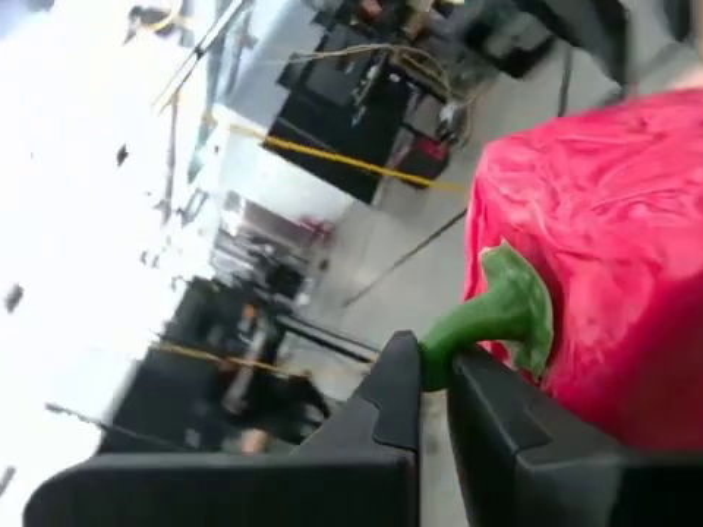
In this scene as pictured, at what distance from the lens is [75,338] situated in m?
4.104

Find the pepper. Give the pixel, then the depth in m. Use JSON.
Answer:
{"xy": [514, 305], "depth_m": 0.093}

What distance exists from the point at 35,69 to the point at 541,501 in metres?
4.667

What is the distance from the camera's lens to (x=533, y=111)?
9.759 ft

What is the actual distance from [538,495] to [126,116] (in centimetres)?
487.5

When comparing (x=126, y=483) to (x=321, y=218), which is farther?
(x=321, y=218)

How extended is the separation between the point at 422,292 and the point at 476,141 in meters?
1.291

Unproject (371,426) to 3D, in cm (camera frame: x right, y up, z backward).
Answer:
(0.3, -2.1, -6.2)

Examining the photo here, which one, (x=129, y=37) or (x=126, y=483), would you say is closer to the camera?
(x=126, y=483)

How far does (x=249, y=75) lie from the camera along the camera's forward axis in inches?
187.02

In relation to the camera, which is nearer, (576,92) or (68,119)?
(576,92)

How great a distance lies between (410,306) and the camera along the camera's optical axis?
11.674 ft

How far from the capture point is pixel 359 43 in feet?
13.508

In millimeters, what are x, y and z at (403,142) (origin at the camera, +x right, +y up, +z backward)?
(465, 1063, -4158)

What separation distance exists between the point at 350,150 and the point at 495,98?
4.397 ft

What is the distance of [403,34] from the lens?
13.193ft

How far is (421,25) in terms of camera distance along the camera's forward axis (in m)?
4.001

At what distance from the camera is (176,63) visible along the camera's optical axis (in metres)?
4.431
